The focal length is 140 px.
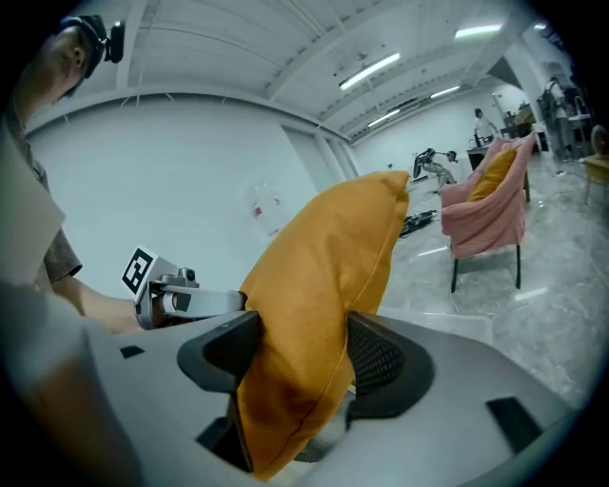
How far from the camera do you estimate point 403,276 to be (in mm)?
1146

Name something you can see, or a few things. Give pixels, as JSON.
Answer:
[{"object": "orange pillow", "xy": [319, 284]}]

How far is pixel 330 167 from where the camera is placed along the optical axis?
135.49 inches

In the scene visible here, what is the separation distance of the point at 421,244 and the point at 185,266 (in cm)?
223.9

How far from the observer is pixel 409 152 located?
414.9 centimetres

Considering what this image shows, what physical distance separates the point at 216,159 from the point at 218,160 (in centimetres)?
2.0

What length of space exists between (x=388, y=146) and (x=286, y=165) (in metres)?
5.056

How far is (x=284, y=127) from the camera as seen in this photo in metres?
2.402

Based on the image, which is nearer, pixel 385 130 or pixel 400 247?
pixel 400 247

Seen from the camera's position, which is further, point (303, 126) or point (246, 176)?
point (303, 126)

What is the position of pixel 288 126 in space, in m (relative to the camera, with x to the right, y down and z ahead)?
(-0.271, -2.292, 2.427)

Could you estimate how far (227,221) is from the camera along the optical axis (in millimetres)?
1128

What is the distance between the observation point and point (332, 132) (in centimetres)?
389.2

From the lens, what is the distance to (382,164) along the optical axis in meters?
4.873

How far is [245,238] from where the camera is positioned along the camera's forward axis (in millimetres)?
1207

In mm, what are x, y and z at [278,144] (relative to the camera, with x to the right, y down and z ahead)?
(-352, -1432, 1864)

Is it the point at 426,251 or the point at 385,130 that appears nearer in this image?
the point at 426,251

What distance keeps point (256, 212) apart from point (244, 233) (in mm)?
213
